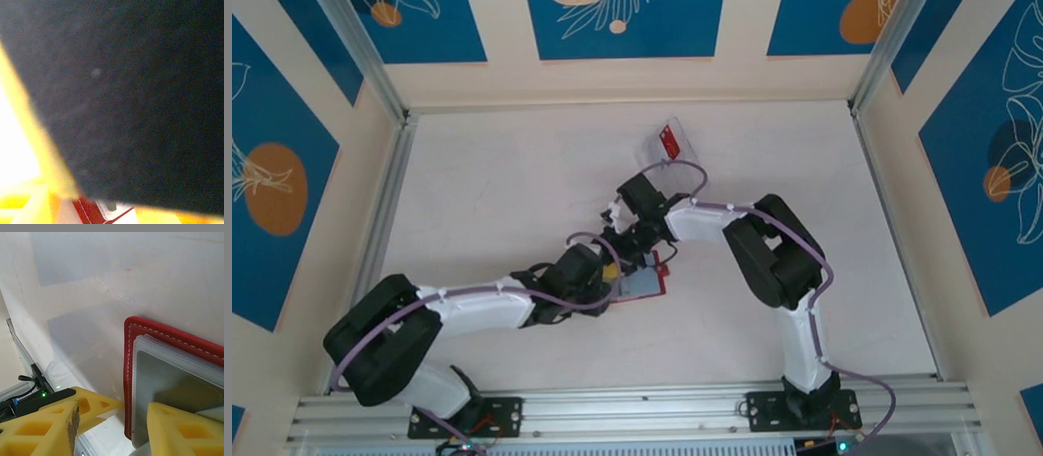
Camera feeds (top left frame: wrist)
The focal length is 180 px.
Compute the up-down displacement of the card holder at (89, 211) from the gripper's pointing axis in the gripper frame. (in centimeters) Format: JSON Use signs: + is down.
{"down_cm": 1.9}
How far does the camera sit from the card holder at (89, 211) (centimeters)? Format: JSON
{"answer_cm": 9.8}
